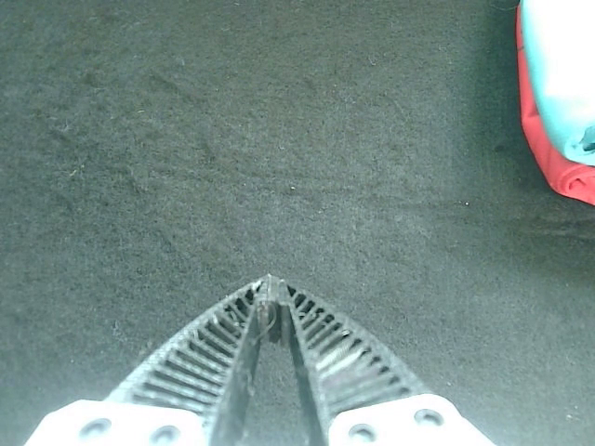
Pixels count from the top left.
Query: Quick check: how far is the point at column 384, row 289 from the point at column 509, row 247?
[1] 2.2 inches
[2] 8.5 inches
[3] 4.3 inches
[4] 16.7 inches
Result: [1] 2.2 inches
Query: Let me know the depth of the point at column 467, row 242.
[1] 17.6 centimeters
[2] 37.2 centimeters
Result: [1] 17.6 centimeters
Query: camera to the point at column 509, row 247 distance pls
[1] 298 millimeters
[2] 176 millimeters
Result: [2] 176 millimeters
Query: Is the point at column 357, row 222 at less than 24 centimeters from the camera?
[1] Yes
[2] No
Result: [1] Yes
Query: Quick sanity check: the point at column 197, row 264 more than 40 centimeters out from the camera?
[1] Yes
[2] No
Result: [2] No
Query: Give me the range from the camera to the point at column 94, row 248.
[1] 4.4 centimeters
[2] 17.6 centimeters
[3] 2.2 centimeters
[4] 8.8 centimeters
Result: [2] 17.6 centimeters
